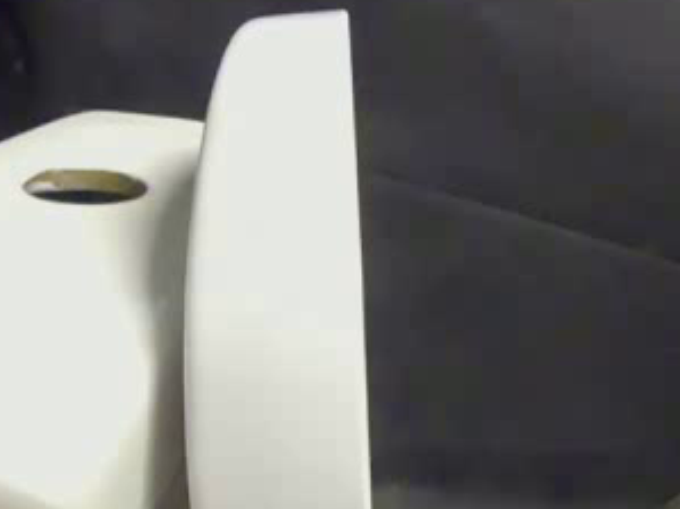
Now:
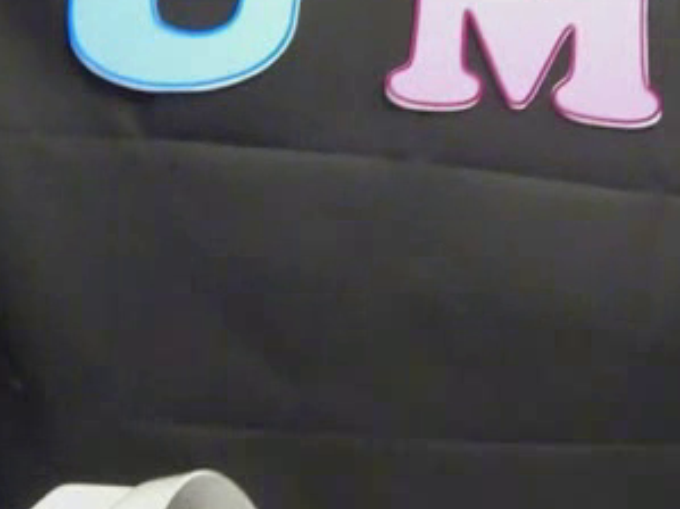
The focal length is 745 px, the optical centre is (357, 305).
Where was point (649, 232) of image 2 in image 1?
out of view
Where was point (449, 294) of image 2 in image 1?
[516, 47]
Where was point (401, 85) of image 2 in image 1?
out of view
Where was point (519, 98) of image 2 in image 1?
out of view
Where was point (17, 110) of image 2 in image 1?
out of view
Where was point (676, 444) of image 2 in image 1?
out of view
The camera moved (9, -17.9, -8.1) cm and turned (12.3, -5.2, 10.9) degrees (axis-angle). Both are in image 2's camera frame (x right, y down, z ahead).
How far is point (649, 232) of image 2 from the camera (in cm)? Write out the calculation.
Same point in image 1: out of view, so can't triangulate
Estimated depth ≈ 90.2 cm
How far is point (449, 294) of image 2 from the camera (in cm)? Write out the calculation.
Same point in image 1: (516, 47)
Lens distortion: too large to triangulate
Estimated depth ≈ 89.6 cm
